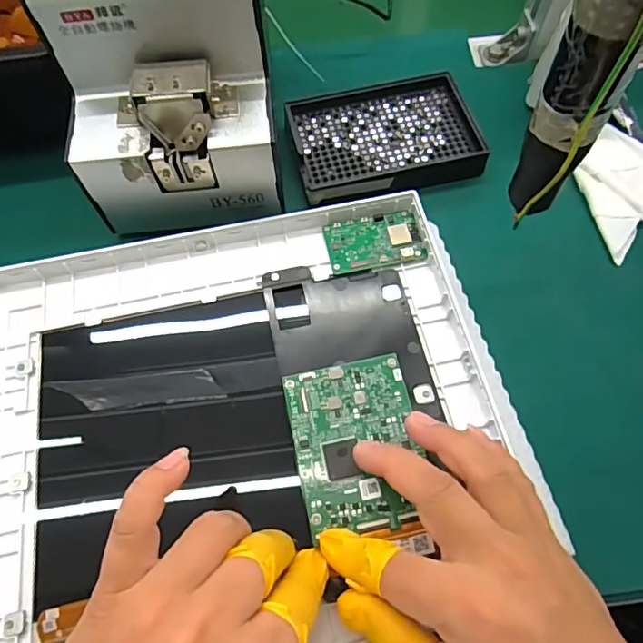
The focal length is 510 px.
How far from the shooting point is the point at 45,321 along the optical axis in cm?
32.8

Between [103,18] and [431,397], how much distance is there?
28.2 centimetres

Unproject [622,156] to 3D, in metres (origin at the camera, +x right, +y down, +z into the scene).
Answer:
(0.229, -0.125, 0.386)

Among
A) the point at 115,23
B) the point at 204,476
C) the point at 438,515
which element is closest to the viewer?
the point at 438,515

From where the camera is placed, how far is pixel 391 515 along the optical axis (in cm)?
26.6

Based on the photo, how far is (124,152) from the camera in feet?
0.995

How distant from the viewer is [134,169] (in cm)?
31.1

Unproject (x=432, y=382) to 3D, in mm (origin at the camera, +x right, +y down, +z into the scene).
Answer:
(66, 37, 303)

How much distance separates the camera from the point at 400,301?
1.067ft

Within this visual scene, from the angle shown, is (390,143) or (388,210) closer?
(388,210)

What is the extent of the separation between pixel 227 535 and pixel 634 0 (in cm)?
25.3

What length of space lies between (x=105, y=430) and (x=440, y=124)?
1.743m

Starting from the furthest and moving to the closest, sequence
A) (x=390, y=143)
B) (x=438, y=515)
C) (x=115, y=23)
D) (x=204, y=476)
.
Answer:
(x=204, y=476) > (x=390, y=143) > (x=115, y=23) > (x=438, y=515)

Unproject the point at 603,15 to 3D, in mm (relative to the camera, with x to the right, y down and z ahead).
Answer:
(104, -112, 187)

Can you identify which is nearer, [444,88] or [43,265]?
[43,265]

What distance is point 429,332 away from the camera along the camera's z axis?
0.319 m

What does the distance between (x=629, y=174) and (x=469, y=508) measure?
0.987 ft

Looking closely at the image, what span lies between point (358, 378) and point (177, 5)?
0.771 ft

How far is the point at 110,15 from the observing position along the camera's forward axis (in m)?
0.279

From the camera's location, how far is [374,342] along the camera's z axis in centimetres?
31.1

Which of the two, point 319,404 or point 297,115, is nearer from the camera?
point 319,404

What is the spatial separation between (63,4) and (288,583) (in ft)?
1.029

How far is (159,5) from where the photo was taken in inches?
11.07
